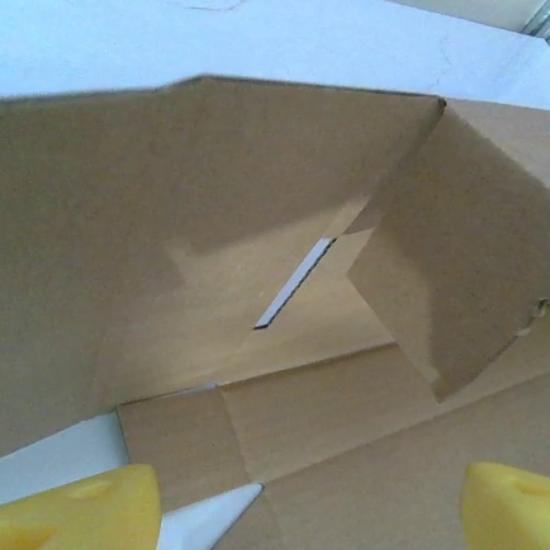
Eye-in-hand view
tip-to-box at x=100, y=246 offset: left: 42 mm; up: 39 mm; forward: 24 mm
